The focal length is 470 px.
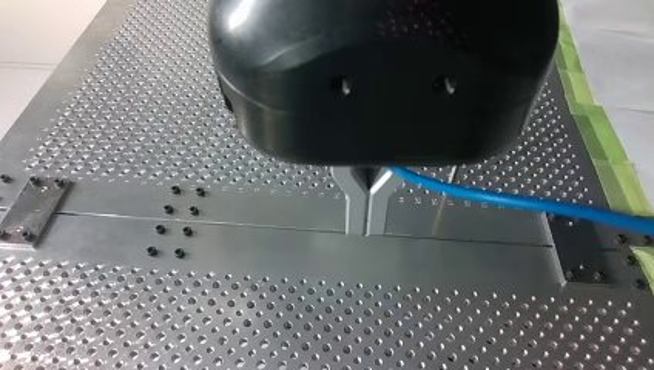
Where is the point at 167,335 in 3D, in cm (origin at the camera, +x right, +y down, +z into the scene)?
(-16.0, 13.2, 45.6)

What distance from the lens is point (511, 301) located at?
488mm

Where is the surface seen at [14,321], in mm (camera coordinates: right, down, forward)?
(-312, 120, 461)

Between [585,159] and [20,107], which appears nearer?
[585,159]

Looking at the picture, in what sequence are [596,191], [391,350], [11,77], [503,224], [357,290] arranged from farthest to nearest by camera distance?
[11,77], [596,191], [503,224], [357,290], [391,350]

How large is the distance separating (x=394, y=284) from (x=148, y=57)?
1.793 feet

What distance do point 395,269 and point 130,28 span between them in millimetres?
635

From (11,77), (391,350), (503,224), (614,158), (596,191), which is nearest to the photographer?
(391,350)

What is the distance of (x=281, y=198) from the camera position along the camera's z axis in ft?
1.879

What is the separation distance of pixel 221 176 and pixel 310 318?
22.7 cm

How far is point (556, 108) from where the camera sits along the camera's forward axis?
2.282 feet

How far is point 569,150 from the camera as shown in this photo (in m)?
0.638

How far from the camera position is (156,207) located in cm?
55.8

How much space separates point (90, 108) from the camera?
0.672 meters

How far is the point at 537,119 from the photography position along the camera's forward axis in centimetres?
68.0

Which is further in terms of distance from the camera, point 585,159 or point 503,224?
point 585,159

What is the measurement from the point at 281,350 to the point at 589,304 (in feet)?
1.049

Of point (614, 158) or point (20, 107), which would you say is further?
point (20, 107)

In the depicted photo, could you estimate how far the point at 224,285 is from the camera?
49.1 cm

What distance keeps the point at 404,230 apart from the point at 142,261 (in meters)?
0.293

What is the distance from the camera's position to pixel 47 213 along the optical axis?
542mm

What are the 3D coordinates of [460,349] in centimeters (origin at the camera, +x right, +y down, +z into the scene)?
(12.5, 14.6, 45.8)

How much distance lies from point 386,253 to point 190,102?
373 millimetres
